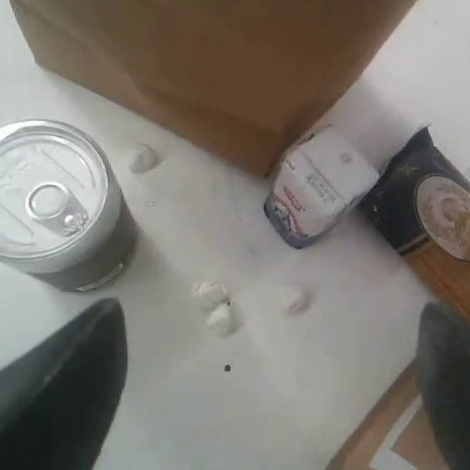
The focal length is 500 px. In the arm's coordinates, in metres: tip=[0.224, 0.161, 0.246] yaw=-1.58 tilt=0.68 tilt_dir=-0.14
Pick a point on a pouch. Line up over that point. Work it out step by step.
Pouch: at (394, 440)
Going straight down, the gripper lands at: (224, 358)
Error right in the image ≈ 0.098 m
Error up in the image ≈ -0.044 m
Image right, in the arm's axes = (cos(yaw), sin(yaw)) = (cos(-1.58), sin(-1.58)) = (-0.009, -1.000)
Image up, in the arm's axes = (-sin(yaw), cos(yaw)) = (1.000, -0.009)
Move = error right × image right + error up × image up = 0.098 × (-0.009, -1.000) + (-0.044) × (1.000, -0.009) = (-0.045, -0.098) m
New position = tip + move = (0.224, 0.161) + (-0.045, -0.098) = (0.179, 0.063) m
Distance to move = √((-0.045)² + (-0.098)²) = 0.108 m
Lined up already (within 0.02 m)? 0.108 ≥ 0.02, so no
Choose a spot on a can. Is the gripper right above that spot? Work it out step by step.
Can: at (39, 202)
Going straight down, the gripper lands at: (224, 358)
Error right in the image ≈ -0.098 m
Error up in the image ≈ 0.069 m
Image right, in the arm's axes = (cos(yaw), sin(yaw)) = (cos(-1.58), sin(-1.58)) = (-0.009, -1.000)
Image up, in the arm's axes = (-sin(yaw), cos(yaw)) = (1.000, -0.009)
Move = error right × image right + error up × image up = -0.098 × (-0.009, -1.000) + 0.069 × (1.000, -0.009) = (0.070, 0.097) m
New position = tip + move = (0.224, 0.161) + (0.070, 0.097) = (0.294, 0.258) m
Distance to move = √(0.070² + 0.097²) = 0.120 m
Lined up (within 0.02 m)? 0.120 ≥ 0.02, so no
